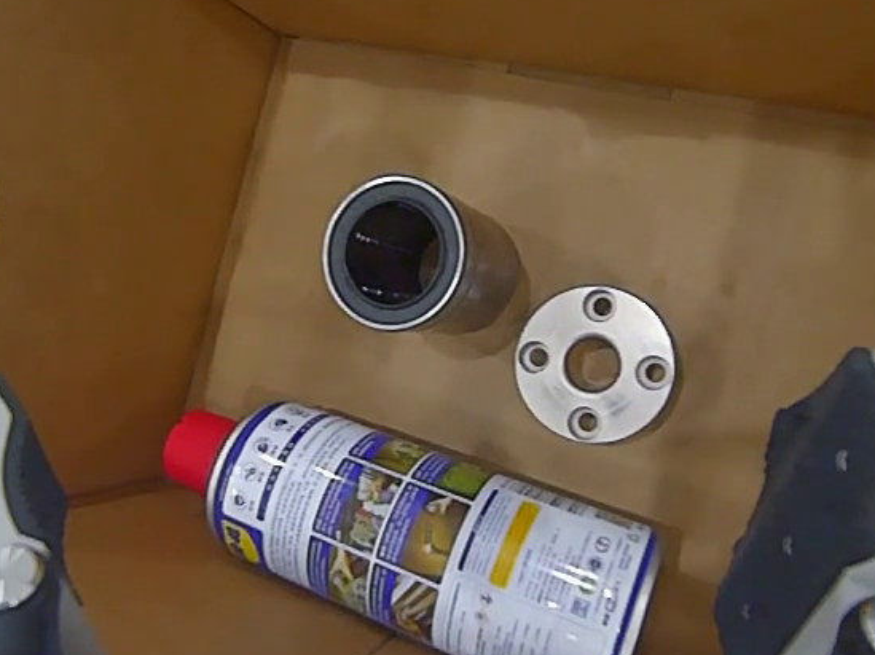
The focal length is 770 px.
If this photo were printed mirror-reversed across a two-page spread, which page would the round metal flange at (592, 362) be on, left or right?
Answer: left
Pushing the red cap at (195, 439) in a straight line until it touches the round metal flange: which way does the red cap at (195, 439) travel in the camera's view, left or right?
Answer: right
